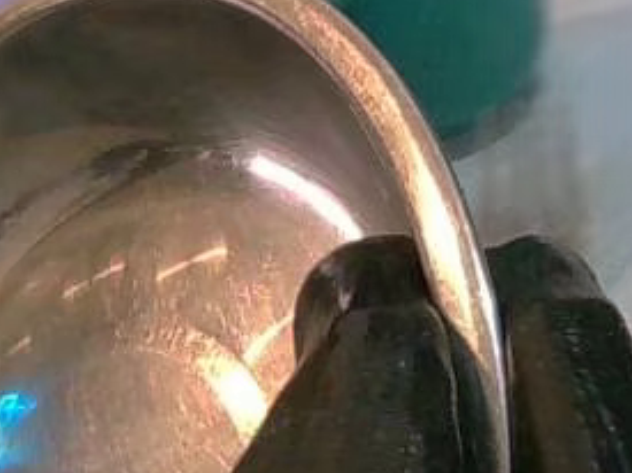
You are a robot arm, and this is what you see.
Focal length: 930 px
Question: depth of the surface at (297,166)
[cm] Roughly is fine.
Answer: 14 cm

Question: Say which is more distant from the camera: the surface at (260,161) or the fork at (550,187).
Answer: the fork at (550,187)

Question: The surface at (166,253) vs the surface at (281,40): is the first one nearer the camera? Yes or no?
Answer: no

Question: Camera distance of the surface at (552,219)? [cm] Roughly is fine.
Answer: 21 cm

